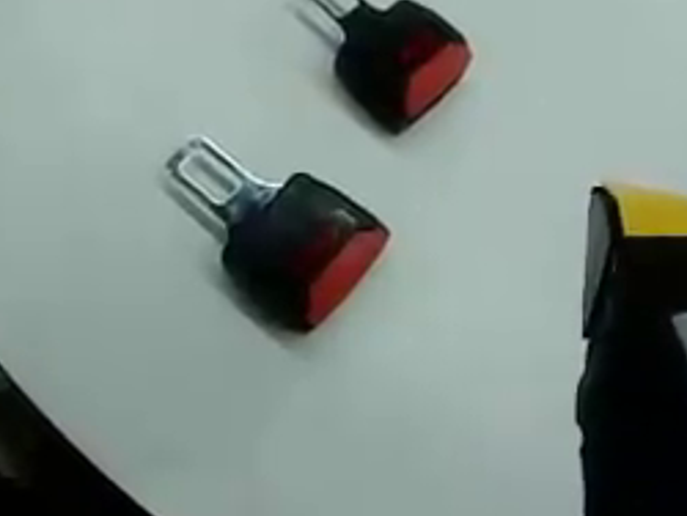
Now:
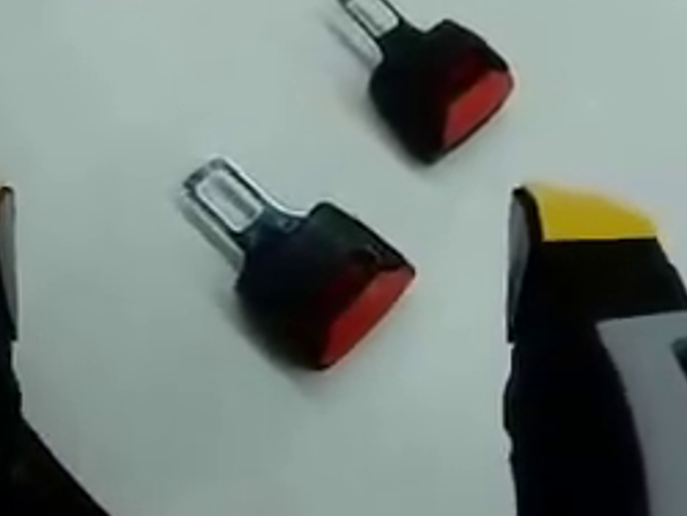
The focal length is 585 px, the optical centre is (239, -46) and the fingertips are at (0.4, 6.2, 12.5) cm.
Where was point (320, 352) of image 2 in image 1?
[304, 314]
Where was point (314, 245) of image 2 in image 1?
[292, 214]
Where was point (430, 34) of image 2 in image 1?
[388, 13]
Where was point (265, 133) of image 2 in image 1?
[238, 112]
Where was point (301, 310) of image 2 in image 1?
[284, 275]
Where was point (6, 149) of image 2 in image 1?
out of view
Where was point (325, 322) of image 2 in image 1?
[307, 285]
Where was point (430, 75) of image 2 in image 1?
[391, 51]
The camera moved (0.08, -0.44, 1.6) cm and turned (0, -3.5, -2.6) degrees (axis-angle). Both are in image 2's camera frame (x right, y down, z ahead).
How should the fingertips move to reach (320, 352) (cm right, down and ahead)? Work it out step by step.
Same point in image 1: (304, 314)
Lens distortion: too large to triangulate
Depth ~ 16.4 cm
Right of the camera ~ 2.7 cm
Down from the camera ~ 13.6 cm
From the fingertips = (right, down, depth) - fingertips = (2.7, 13.6, 16.4) - (0.4, 6.2, 12.5) = (2.3, 7.4, 3.9) cm
Would closing now pinch that exact spot? no
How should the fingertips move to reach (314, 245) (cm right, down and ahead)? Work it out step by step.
Same point in image 1: (292, 214)
Lens distortion: too large to triangulate
Depth ~ 18.2 cm
Right of the camera ~ 2.6 cm
Down from the camera ~ 10.0 cm
From the fingertips = (right, down, depth) - fingertips = (2.6, 10.0, 18.2) - (0.4, 6.2, 12.5) = (2.2, 3.8, 5.7) cm
Would closing now pinch that exact spot? no
